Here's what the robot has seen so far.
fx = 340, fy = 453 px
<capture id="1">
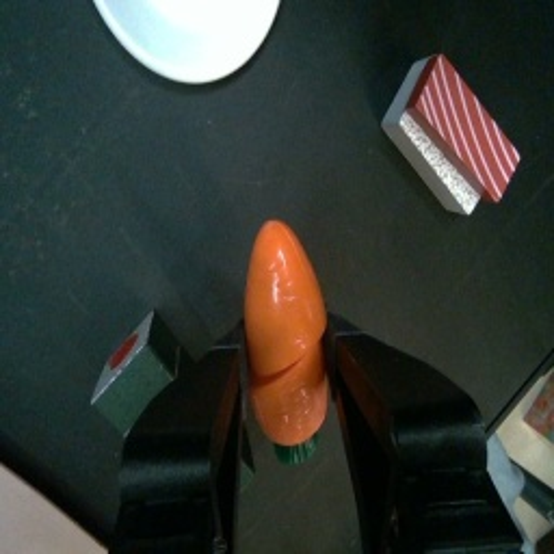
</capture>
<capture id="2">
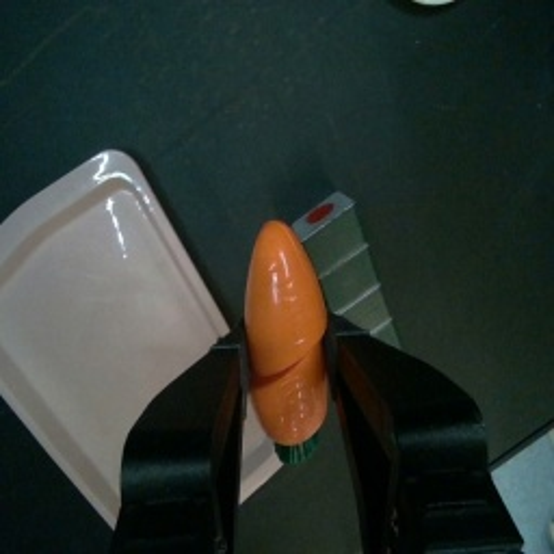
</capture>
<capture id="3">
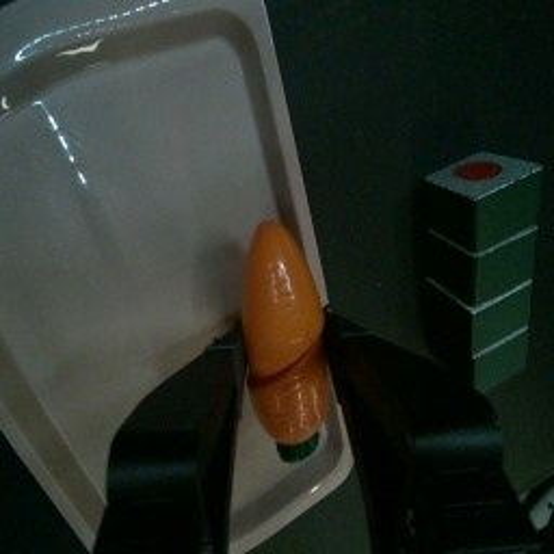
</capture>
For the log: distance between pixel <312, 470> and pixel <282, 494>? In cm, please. 2 cm
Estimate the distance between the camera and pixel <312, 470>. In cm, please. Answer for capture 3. 20 cm
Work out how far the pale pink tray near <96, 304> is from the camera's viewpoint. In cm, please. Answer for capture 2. 21 cm
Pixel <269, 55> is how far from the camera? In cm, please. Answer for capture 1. 20 cm
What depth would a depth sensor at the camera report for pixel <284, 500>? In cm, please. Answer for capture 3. 20 cm
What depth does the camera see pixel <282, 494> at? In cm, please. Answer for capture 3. 20 cm
